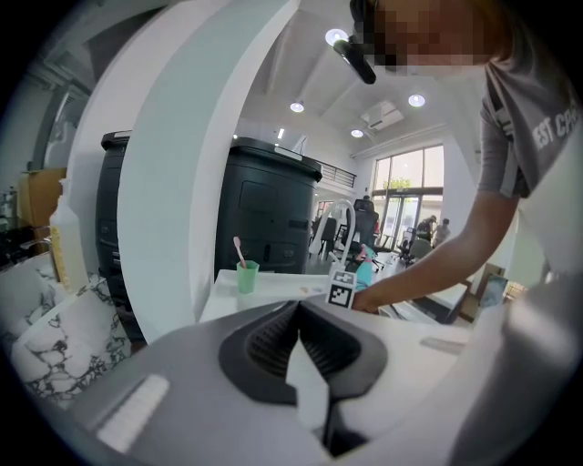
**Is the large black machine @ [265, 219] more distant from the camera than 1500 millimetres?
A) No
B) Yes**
A

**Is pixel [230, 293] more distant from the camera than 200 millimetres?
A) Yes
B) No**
A

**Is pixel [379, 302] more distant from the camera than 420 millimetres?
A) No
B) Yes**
A

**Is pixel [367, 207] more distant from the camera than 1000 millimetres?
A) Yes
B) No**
A

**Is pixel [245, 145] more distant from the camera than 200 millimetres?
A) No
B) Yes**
B

